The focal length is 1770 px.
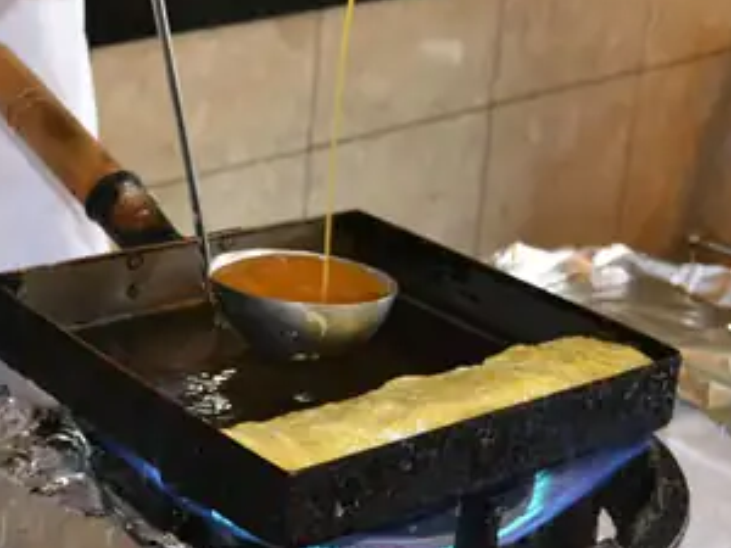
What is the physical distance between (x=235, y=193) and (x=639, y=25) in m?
0.86

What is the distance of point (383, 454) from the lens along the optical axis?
0.88 meters

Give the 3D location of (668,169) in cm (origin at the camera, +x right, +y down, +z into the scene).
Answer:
(51, -18, 304)

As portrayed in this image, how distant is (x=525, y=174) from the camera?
2.72 m

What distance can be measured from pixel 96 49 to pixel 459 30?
65 cm

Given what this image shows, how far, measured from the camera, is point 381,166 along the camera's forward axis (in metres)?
2.45

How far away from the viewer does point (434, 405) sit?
0.95 m

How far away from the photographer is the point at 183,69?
2122mm

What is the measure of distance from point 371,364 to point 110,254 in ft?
0.57

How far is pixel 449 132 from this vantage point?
2.55m

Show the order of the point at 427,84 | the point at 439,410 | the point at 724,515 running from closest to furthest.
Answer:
the point at 439,410, the point at 724,515, the point at 427,84

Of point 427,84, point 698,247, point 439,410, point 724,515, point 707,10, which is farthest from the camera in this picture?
point 707,10

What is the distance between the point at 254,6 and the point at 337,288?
1.07 metres

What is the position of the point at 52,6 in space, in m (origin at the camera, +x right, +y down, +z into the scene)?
(-0.25, -0.22, 1.41)

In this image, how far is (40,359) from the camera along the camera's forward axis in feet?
3.25

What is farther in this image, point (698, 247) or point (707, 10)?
point (707, 10)

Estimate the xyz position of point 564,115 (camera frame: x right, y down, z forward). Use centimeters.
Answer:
(30, -24, 274)

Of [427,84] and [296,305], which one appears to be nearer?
[296,305]

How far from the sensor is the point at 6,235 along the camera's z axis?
1.40m

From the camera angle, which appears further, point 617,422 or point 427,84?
point 427,84

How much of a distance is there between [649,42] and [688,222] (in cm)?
42

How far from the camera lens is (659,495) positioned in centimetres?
106

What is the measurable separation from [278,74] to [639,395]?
132cm
